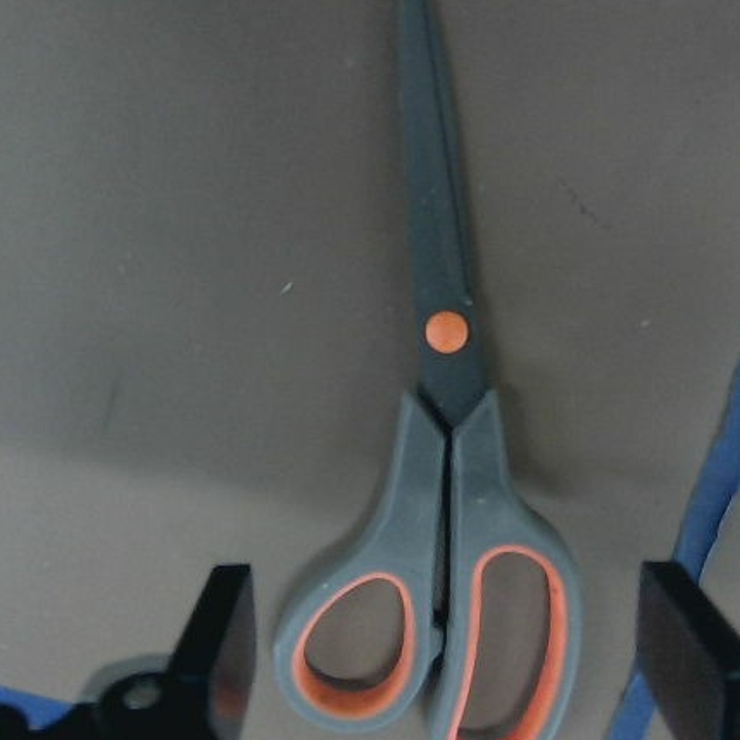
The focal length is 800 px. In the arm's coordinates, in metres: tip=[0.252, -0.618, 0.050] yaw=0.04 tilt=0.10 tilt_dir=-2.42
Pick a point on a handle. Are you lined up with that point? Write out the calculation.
Handle: pixel (492, 525)
Where the gripper would land: (443, 567)
Error right in the picture ≈ 0.011 m
Error up in the picture ≈ 0.012 m
Picture right, in the arm's axes = (cos(yaw), sin(yaw)) = (cos(0.04), sin(0.04)) = (0.999, 0.040)
Picture up, in the arm's axes = (-sin(yaw), cos(yaw)) = (-0.040, 0.999)
Move = error right × picture right + error up × picture up = 0.011 × (0.999, 0.040) + 0.012 × (-0.040, 0.999) = (0.011, 0.012) m
New position = tip + move = (0.252, -0.618) + (0.011, 0.012) = (0.263, -0.606) m
Length of the move = √(0.011² + 0.012²) = 0.016 m
Lined up (within 0.02 m)? 0.016 < 0.02, so yes
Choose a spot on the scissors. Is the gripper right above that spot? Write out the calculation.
Scissors: pixel (451, 494)
Where the gripper would land: (443, 567)
Error right in the picture ≈ 0.002 m
Error up in the picture ≈ 0.018 m
Picture right, in the arm's axes = (cos(yaw), sin(yaw)) = (cos(0.04), sin(0.04)) = (0.999, 0.040)
Picture up, in the arm's axes = (-sin(yaw), cos(yaw)) = (-0.040, 0.999)
Move = error right × picture right + error up × picture up = 0.002 × (0.999, 0.040) + 0.018 × (-0.040, 0.999) = (0.001, 0.018) m
New position = tip + move = (0.252, -0.618) + (0.001, 0.018) = (0.253, -0.600) m
Length of the move = √(0.001² + 0.018²) = 0.018 m
Lined up (within 0.02 m)? 0.018 < 0.02, so yes
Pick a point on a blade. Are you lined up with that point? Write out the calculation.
Blade: pixel (454, 383)
Where the gripper would land: (443, 567)
Error right in the picture ≈ 0.002 m
Error up in the picture ≈ 0.047 m
Picture right, in the arm's axes = (cos(yaw), sin(yaw)) = (cos(0.04), sin(0.04)) = (0.999, 0.040)
Picture up, in the arm's axes = (-sin(yaw), cos(yaw)) = (-0.040, 0.999)
Move = error right × picture right + error up × picture up = 0.002 × (0.999, 0.040) + 0.047 × (-0.040, 0.999) = (0.000, 0.047) m
New position = tip + move = (0.252, -0.618) + (0.000, 0.047) = (0.252, -0.571) m
Length of the move = √(0.000² + 0.047²) = 0.047 m
Lined up (within 0.02 m)? 0.047 ≥ 0.02, so no
